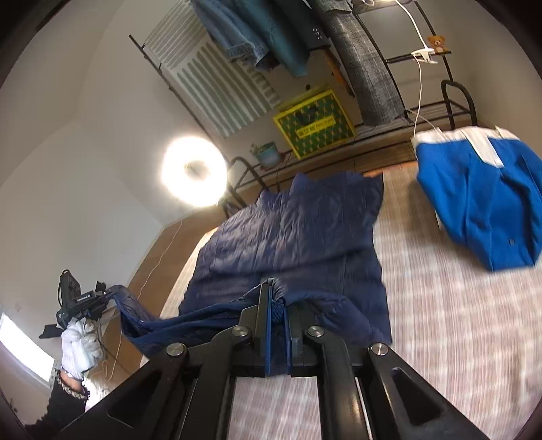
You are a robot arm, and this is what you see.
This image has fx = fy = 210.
| lens-to-pixel [303, 73] distance | 61.4 centimeters. |
| pixel [401, 269] z-depth | 28.7 centimeters. |
| pixel [242, 110] depth from viewpoint | 99.2 centimeters. |
| estimated depth of pixel [310, 227] | 46.8 centimeters. |
| camera-to-pixel [404, 339] distance | 21.5 centimeters. |
| pixel [334, 212] vs pixel [199, 116] nearer | Pixel [334, 212]. |
| pixel [242, 110] / pixel [334, 212] distance | 88.3 centimeters. |
